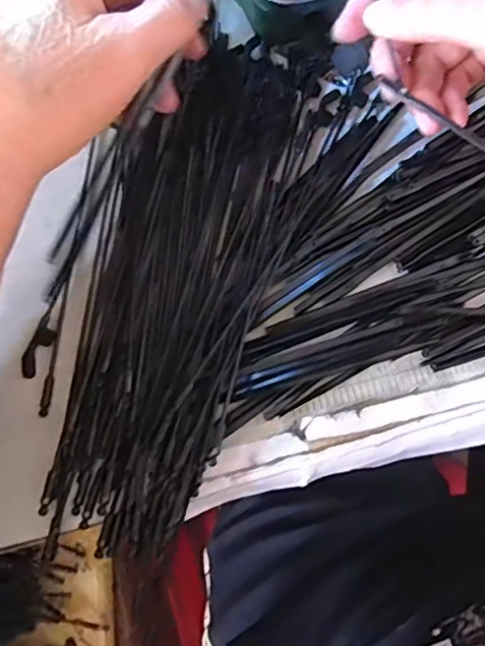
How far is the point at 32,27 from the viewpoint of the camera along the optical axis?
192 millimetres

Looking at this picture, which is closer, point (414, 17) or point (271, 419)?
point (414, 17)

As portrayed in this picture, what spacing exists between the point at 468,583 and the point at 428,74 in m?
0.318

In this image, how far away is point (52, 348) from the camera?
28.0 cm

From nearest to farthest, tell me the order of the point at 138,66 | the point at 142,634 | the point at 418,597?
1. the point at 138,66
2. the point at 418,597
3. the point at 142,634

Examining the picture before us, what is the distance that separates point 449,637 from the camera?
26.8 cm

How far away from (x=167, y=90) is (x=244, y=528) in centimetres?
30.2

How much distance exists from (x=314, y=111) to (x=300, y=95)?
0.038ft

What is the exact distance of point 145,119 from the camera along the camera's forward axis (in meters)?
0.251

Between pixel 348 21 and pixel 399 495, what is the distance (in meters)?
0.314

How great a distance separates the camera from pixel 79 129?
20.4cm

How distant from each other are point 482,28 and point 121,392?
8.02 inches

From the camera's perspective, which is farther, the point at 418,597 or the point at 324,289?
the point at 418,597

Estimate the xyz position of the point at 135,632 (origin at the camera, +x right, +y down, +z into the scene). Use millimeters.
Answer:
(-73, 217, 473)

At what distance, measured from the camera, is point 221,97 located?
287 mm

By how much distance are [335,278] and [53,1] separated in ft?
0.517

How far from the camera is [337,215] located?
0.280 meters

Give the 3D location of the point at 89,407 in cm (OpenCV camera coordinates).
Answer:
(-6.2, 3.4, 26.5)

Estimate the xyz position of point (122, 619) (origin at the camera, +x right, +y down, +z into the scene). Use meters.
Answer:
(-0.082, 0.206, 0.468)

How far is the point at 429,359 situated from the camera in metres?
0.268

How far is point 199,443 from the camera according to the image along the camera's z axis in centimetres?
25.5

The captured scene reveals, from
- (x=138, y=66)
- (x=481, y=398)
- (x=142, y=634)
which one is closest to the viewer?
(x=138, y=66)

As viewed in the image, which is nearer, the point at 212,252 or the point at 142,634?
the point at 212,252
